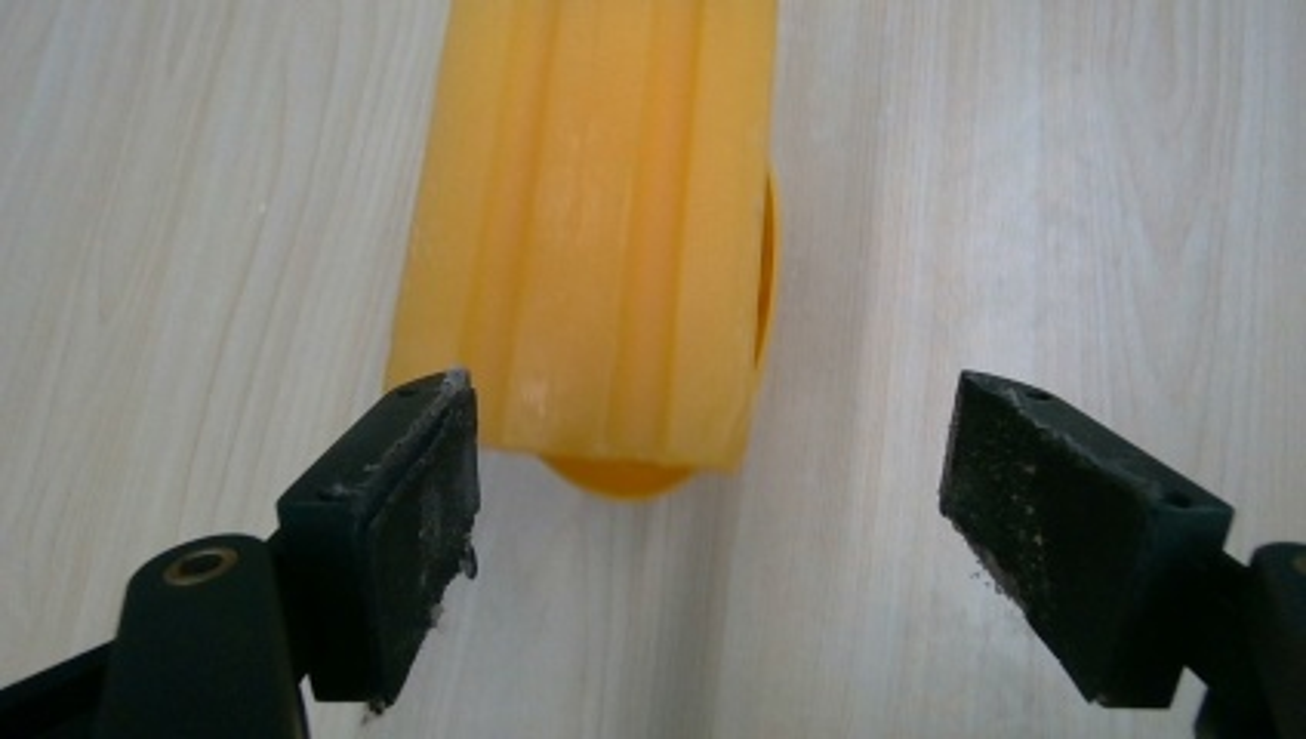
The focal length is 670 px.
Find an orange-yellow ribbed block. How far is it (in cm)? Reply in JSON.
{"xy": [583, 290], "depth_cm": 12.7}
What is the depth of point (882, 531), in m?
0.194
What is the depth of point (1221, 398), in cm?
18.8
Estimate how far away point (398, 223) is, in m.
0.233
